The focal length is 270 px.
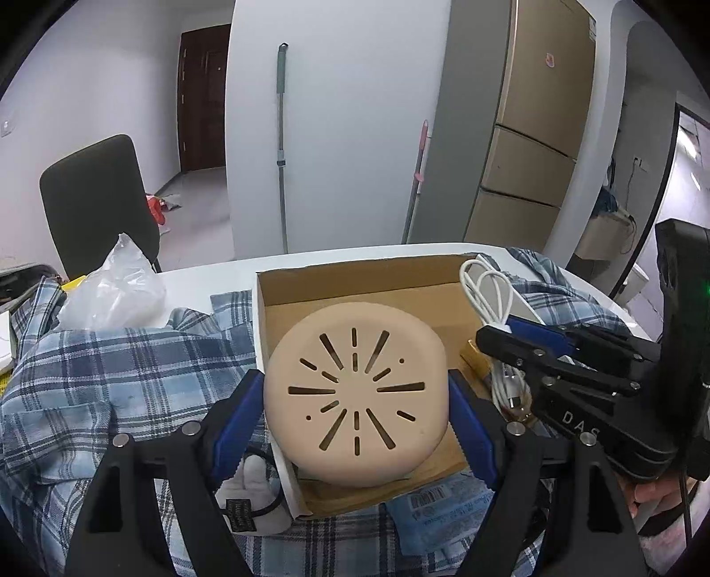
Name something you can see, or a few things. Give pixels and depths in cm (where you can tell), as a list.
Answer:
- blue packet (443, 510): 10.6 cm
- cardboard box (262, 320)

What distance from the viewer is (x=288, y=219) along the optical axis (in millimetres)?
1252

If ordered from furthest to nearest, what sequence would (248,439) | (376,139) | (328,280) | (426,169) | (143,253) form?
(426,169), (376,139), (143,253), (328,280), (248,439)

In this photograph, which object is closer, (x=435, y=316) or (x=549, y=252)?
(x=435, y=316)

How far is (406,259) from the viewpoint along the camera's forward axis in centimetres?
25.9

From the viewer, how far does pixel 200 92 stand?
231.7 centimetres

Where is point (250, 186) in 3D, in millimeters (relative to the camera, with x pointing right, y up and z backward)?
(-473, 514, -1098)

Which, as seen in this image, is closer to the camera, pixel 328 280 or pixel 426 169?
pixel 328 280

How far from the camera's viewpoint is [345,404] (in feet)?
0.34

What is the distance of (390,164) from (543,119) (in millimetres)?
749

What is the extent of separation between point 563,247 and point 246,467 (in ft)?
5.80

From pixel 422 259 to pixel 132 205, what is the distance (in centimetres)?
89.0

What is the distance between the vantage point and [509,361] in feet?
0.46

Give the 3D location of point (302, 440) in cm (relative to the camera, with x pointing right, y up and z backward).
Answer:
(-2.0, -5.5, -9.4)

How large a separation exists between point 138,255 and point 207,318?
0.433 feet

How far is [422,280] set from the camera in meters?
0.28

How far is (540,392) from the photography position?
9.5 cm

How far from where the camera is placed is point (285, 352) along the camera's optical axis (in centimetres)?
11.1
